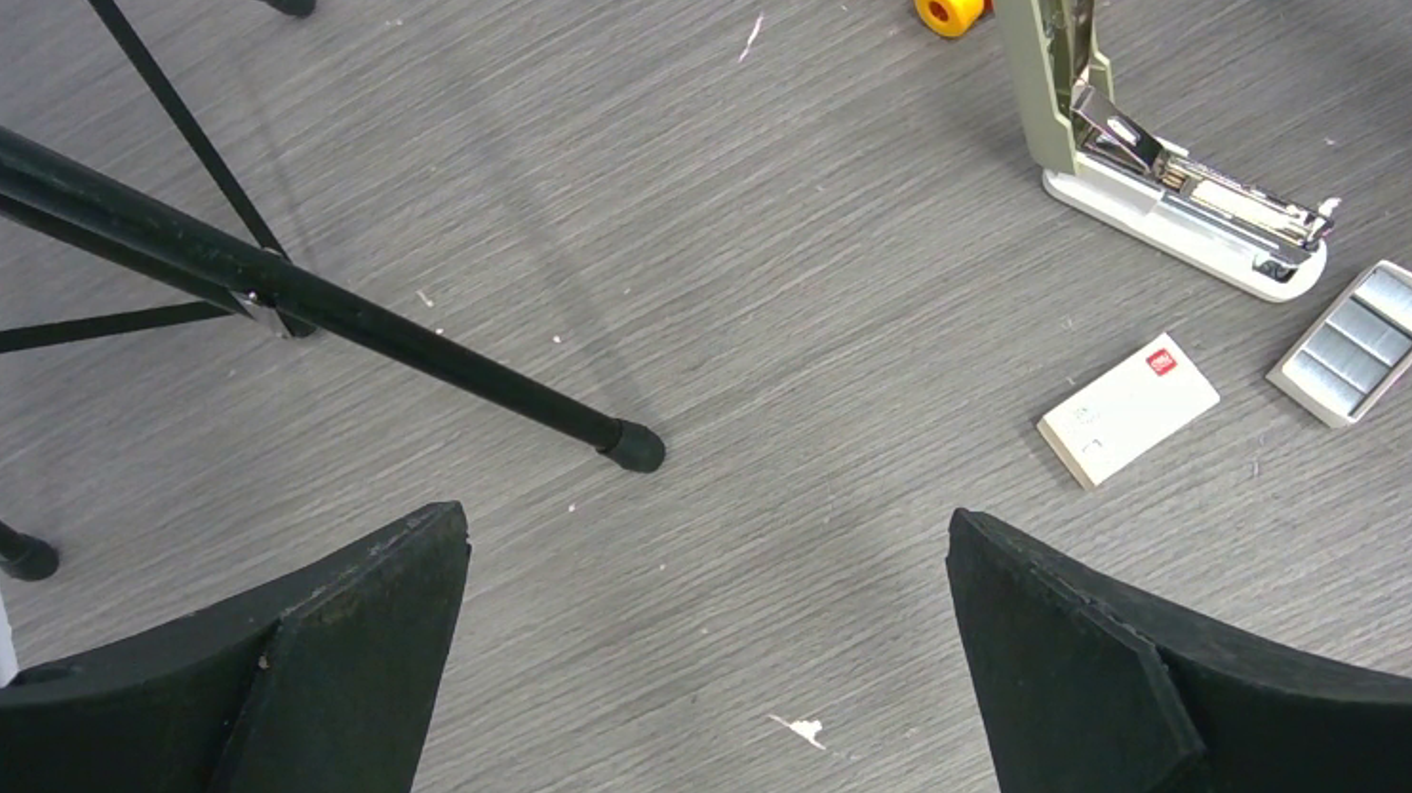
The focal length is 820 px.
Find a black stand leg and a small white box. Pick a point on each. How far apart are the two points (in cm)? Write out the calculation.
Black stand leg: pixel (21, 554), depth: about 35.8 cm
Small white box: pixel (1137, 406), depth: about 29.4 cm
Gap in the image plane: about 46.2 cm
Depth gap = 35.8 - 29.4 = 6.4 cm
Distance = sqrt(gap in the image plane^2 + depth gap^2) = sqrt(46.2^2 + 6.4^2) = 46.6 cm
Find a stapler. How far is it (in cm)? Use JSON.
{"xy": [1119, 174], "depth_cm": 29.9}
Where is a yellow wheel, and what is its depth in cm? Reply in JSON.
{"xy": [958, 8], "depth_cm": 33.0}
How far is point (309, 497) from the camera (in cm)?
36.3
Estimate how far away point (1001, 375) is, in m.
0.320
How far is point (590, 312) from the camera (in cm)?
35.5
